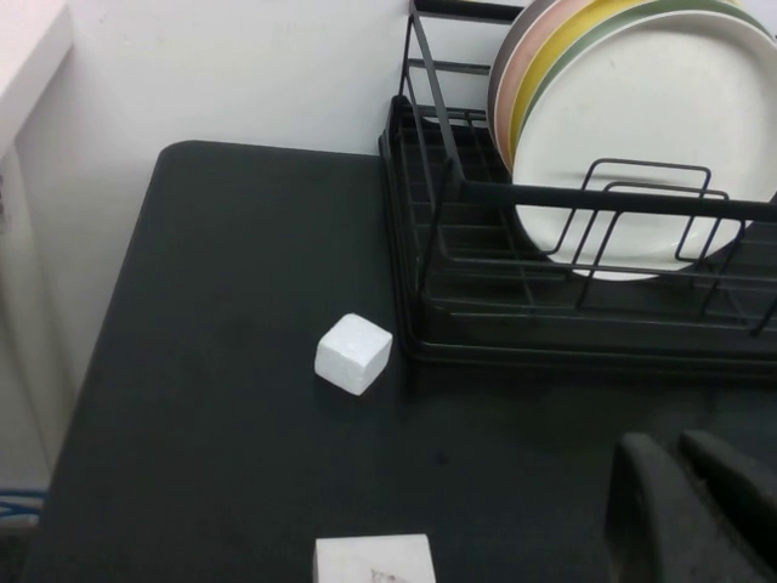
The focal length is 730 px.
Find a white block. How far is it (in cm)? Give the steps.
Position in the image: (352, 355)
Edges: (335, 384), (370, 322)
Apparent size = √((370 − 335)² + (384 − 322)²) = 71 px
Real size ≈ 4.5 cm
Distance = focal length × real size / apparent size = 730 × 4.5 / 71 = 46.3 cm
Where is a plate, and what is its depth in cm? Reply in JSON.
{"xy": [675, 88], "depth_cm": 52.9}
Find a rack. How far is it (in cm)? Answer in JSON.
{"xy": [483, 298], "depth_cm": 53.1}
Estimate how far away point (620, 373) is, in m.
0.494
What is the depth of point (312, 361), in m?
0.476
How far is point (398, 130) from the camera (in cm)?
68.1
